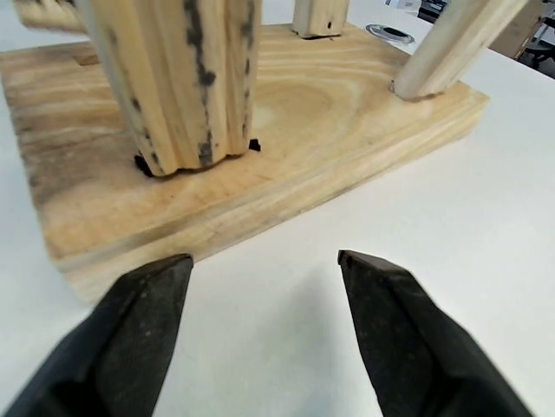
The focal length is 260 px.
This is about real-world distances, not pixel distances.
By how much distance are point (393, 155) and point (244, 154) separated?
97mm

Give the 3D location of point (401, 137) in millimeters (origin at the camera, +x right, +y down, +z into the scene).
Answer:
(74, -53, 152)

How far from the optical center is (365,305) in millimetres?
79

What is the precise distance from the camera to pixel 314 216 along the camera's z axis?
14.4 cm

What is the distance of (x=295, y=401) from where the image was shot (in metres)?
0.093

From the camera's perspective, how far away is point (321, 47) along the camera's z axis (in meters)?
0.211

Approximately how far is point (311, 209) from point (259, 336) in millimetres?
73

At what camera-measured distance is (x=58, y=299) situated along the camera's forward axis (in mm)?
101

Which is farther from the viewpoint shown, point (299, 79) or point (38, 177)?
point (299, 79)

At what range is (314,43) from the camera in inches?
8.41

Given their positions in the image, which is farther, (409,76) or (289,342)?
(409,76)

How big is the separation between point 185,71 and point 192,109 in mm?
11

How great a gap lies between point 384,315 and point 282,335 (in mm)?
50

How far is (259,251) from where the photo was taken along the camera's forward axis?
0.127m

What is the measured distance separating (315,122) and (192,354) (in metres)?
0.125

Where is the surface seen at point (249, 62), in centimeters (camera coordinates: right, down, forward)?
(-0.8, -5.5, 8.7)

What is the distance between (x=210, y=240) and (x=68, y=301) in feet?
0.190

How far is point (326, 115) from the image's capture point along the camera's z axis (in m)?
0.148

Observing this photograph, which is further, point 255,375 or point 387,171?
point 387,171

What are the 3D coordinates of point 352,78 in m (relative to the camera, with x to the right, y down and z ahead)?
(0.055, -0.105, 0.183)

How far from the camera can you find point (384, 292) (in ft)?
0.224
